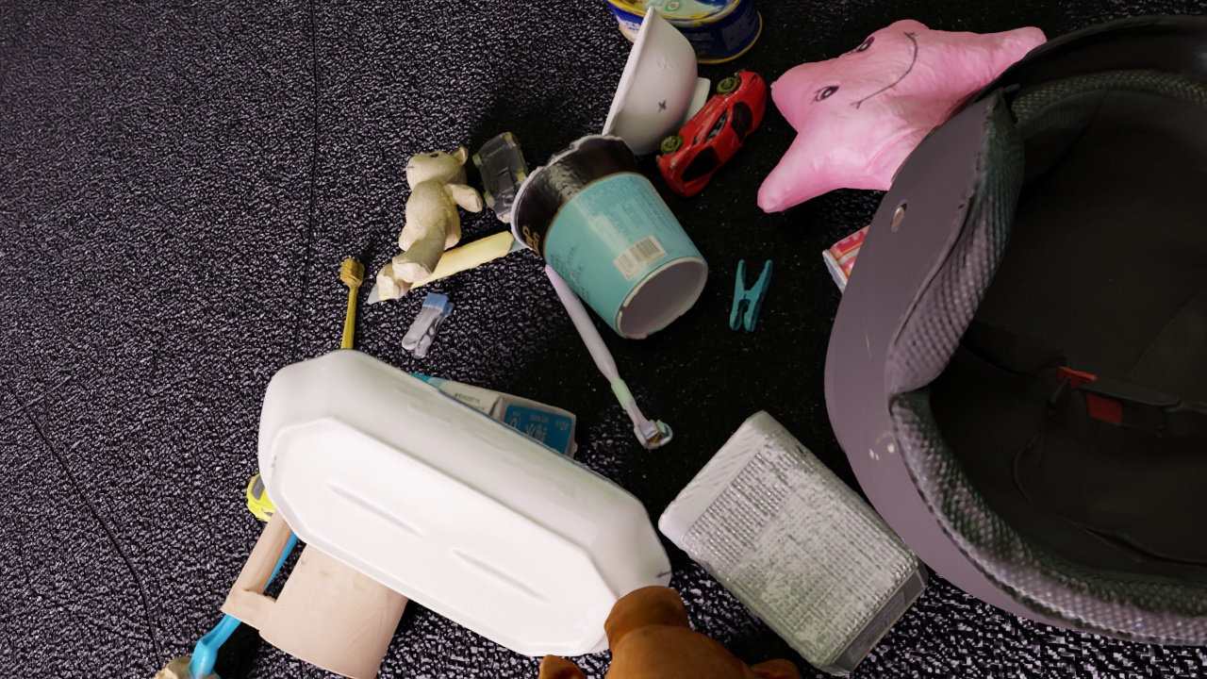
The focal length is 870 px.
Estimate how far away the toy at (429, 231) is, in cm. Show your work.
Edges: (438, 150), (399, 298)
True size across the view ≈ 12.9 cm
Size in the image = √((438 − 399)² + (298 − 150)²) = 153 px
Depth = focal length × true size ÷ size in the image = 870 × 12.9 ÷ 153 = 73.4 cm
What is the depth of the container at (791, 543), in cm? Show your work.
Edges: (703, 467), (888, 632)
True size across the view ≈ 13.7 cm
Size in the image = √((888 − 703)² + (632 − 467)²) = 248 px
Depth = focal length × true size ÷ size in the image = 870 × 13.7 ÷ 248 = 48.1 cm
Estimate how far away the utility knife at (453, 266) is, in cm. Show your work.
Edges: (369, 295), (515, 240)
True size across the view ≈ 13.2 cm
Size in the image = √((515 − 369)² + (295 − 240)²) = 156 px
Depth = focal length × true size ÷ size in the image = 870 × 13.2 ÷ 156 = 73.6 cm
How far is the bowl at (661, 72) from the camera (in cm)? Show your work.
Edges: (681, 32), (637, 155)
True size across the view ≈ 10.2 cm
Size in the image = √((681 − 637)² + (155 − 32)²) = 131 px
Depth = focal length × true size ÷ size in the image = 870 × 10.2 ÷ 131 = 67.7 cm
